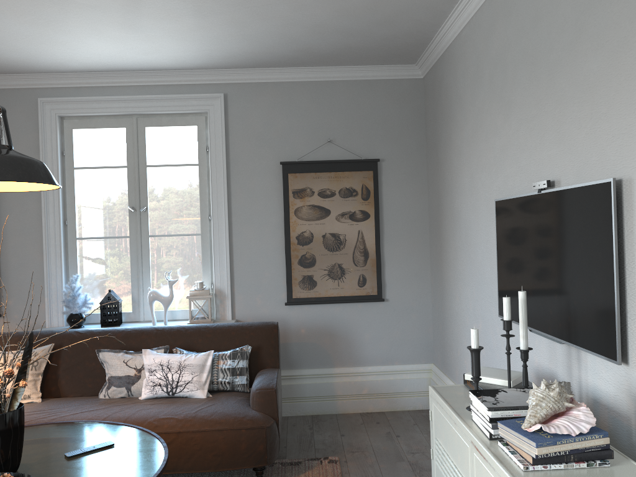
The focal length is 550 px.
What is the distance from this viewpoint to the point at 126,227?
438 centimetres

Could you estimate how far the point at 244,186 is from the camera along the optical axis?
437 centimetres

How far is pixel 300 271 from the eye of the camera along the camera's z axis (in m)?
4.36

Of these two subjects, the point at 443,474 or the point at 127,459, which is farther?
the point at 127,459

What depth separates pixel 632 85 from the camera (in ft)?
5.65

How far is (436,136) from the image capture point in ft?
13.4

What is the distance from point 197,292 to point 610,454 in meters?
3.18

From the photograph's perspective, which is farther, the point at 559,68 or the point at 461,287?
the point at 461,287

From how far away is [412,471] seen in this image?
326cm

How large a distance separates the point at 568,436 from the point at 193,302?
10.3ft

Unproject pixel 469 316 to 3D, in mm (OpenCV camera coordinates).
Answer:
(951, 513, 3464)

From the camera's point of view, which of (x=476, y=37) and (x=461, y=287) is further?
(x=461, y=287)

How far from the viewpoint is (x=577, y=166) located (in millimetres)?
2073

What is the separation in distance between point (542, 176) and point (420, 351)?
7.80 feet

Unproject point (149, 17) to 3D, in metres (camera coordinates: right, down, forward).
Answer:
(-0.99, -1.28, 3.24)

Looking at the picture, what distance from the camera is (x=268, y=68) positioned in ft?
14.1

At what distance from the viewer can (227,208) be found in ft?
14.2

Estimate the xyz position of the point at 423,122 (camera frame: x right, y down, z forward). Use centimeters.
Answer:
(85, -91, 443)

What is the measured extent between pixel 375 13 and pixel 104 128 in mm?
2352

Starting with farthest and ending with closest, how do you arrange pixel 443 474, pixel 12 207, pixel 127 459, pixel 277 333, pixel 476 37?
1. pixel 12 207
2. pixel 277 333
3. pixel 476 37
4. pixel 127 459
5. pixel 443 474

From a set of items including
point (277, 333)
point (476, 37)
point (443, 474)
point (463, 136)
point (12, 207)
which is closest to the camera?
point (443, 474)

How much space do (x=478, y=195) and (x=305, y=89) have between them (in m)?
1.83

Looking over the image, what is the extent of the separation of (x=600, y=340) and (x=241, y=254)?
9.69 ft
